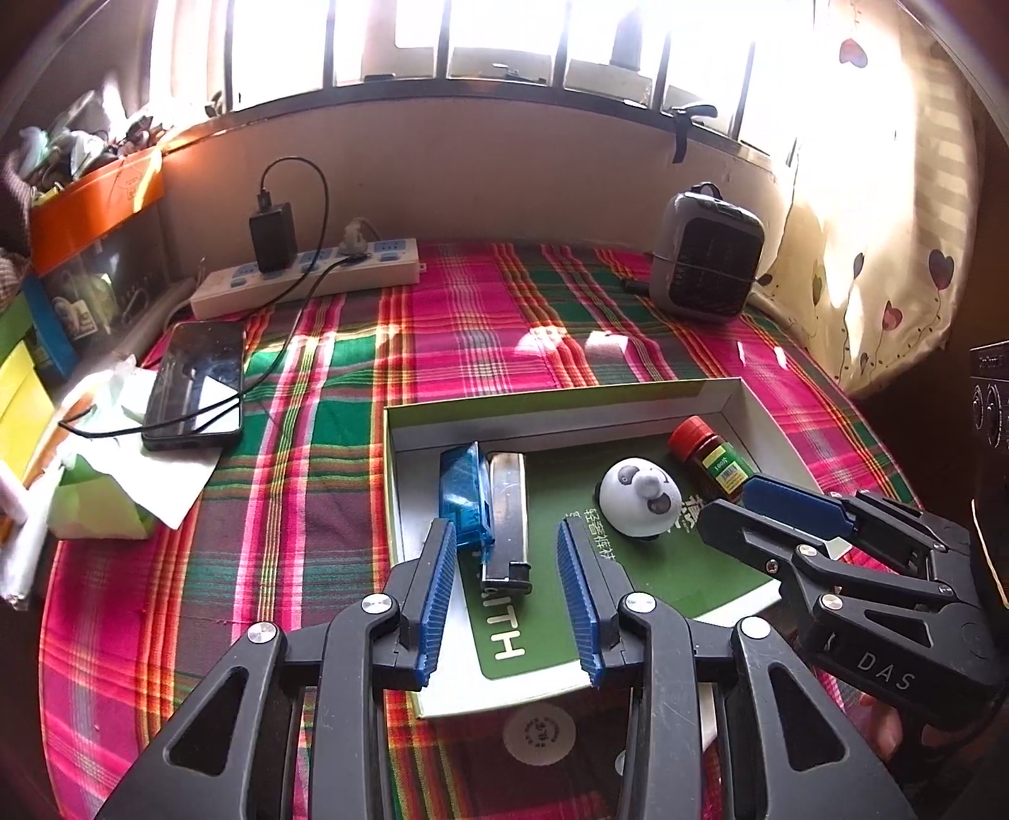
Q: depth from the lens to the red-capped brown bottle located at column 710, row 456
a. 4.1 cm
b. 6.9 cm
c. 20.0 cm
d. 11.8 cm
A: c
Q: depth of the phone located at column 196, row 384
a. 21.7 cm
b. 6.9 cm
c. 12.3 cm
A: a
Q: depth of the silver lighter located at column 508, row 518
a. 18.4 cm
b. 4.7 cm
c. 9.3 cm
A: a
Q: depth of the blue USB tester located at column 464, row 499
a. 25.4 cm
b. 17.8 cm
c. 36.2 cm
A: b
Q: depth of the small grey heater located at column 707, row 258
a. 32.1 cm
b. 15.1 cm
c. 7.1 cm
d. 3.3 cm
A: a
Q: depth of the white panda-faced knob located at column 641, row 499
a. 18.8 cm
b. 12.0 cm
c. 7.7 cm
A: a
